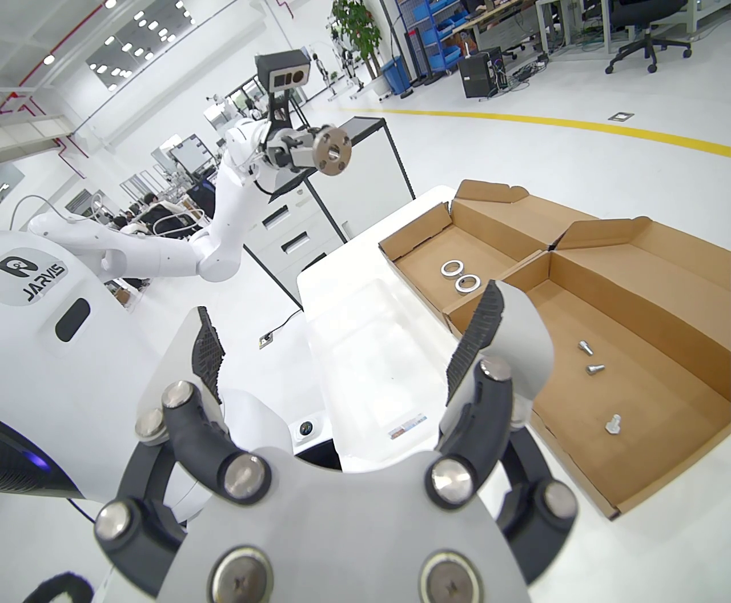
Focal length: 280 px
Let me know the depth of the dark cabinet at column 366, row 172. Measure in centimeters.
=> The depth is 99.6 centimeters.
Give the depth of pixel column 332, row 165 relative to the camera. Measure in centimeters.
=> Roughly 34.2 centimeters.
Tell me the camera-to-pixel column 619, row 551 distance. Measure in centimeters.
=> Around 24.4 centimeters.
